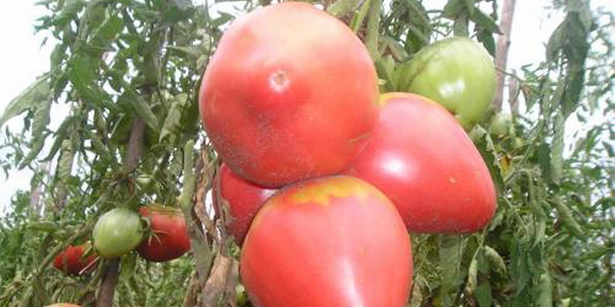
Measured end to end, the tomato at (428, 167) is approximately 103 mm.
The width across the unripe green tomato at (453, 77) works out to 65 mm.
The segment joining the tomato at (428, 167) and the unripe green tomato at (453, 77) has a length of 126 mm.
